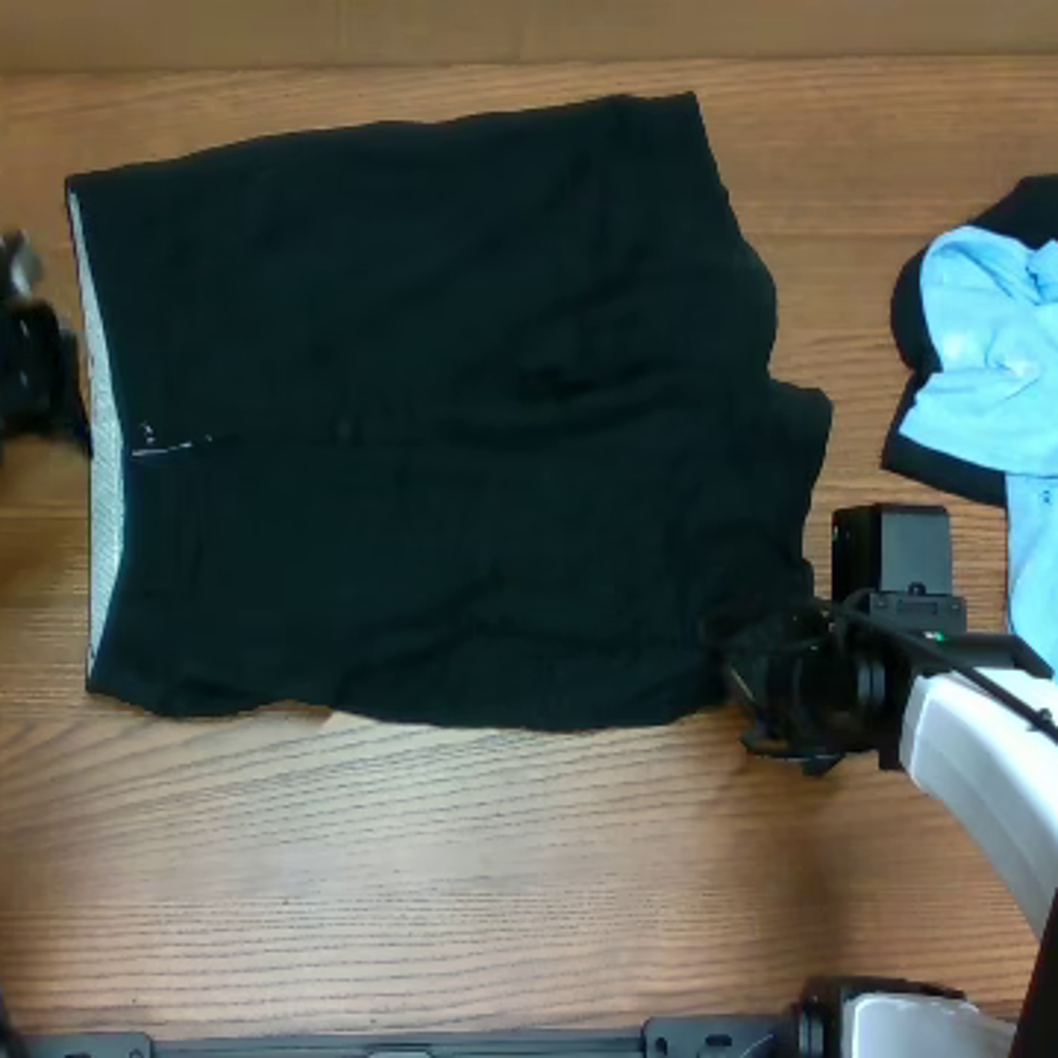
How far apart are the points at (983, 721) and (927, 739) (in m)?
0.04
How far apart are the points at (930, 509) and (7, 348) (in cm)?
49.7
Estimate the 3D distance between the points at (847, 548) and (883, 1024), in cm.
24.5
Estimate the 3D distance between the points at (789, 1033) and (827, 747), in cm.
17.6
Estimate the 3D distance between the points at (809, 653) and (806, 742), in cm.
7.1
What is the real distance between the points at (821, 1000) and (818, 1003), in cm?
0.2
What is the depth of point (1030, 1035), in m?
0.47
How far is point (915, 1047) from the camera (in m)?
0.61
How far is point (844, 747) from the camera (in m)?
0.82
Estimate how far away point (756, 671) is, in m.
0.81
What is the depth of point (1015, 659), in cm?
62.9
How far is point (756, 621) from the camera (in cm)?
81.6
